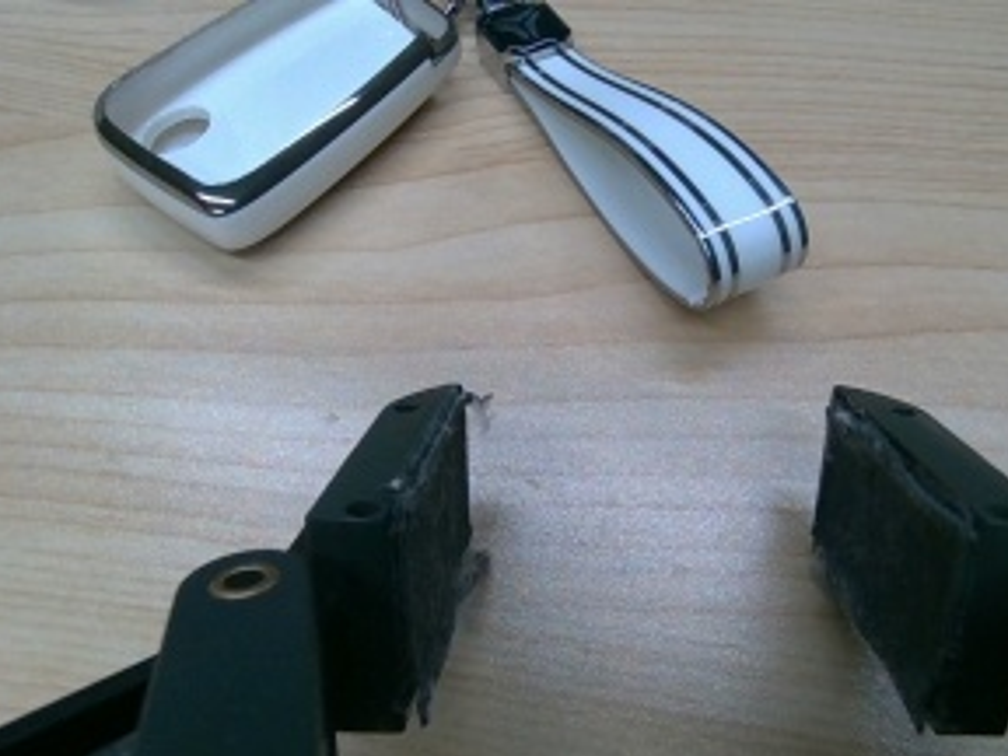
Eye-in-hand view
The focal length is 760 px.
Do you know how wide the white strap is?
About 0.024 m
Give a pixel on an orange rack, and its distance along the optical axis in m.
Not in the image
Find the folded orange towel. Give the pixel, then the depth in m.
Not in frame
